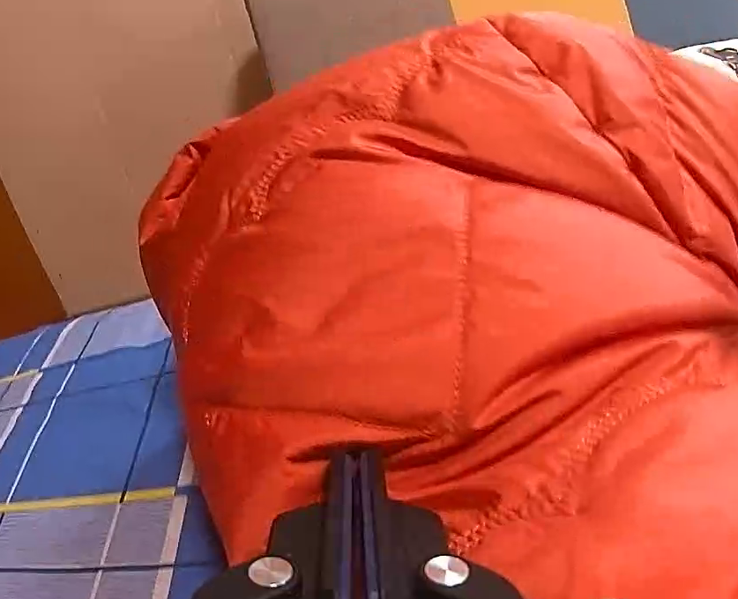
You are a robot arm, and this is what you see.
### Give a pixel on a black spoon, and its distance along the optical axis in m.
No black spoon in view, so I can't say.

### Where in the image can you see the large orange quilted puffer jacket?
(480, 291)

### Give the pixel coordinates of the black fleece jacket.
There isn't a black fleece jacket in this view.

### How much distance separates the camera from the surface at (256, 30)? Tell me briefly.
About 0.955 m.

